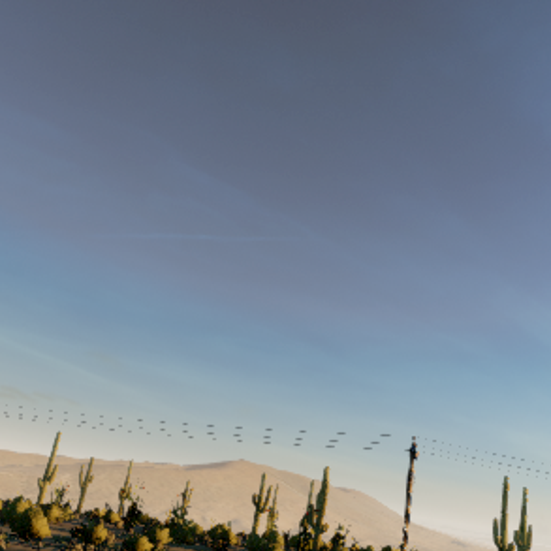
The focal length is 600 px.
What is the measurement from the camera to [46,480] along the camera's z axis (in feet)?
246

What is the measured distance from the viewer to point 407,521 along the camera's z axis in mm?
28941

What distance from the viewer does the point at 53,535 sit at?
45772mm

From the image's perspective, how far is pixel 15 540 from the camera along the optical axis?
38.4 m

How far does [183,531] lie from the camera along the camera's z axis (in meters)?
51.5
